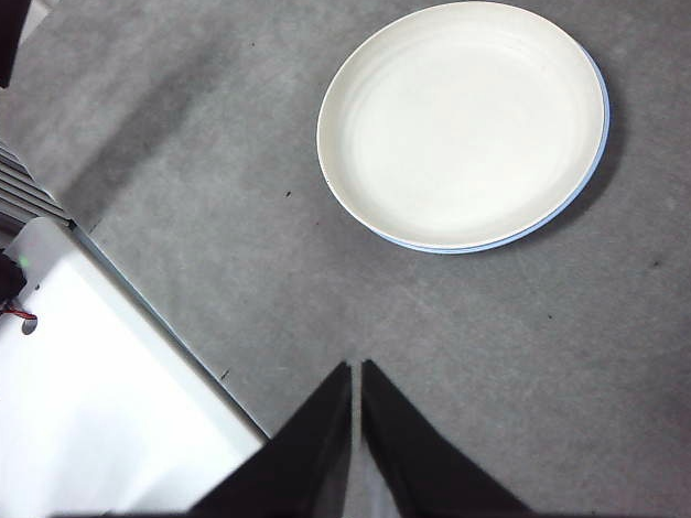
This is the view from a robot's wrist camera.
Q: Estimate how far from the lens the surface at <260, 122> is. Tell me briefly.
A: It's about 46.4 centimetres away.
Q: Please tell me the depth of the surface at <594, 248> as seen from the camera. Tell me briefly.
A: Depth: 32.5 centimetres.
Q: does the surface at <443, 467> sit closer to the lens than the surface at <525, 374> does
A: yes
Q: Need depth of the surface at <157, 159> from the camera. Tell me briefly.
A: The depth is 49.5 centimetres.
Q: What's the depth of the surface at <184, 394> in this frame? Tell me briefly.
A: Looks like 39.3 centimetres.
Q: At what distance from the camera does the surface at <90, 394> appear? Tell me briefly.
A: Roughly 42.4 centimetres.
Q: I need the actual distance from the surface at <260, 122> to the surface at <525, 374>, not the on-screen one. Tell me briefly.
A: About 31.5 centimetres.
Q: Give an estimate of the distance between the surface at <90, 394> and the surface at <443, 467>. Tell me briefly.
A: Approximately 42.5 centimetres.
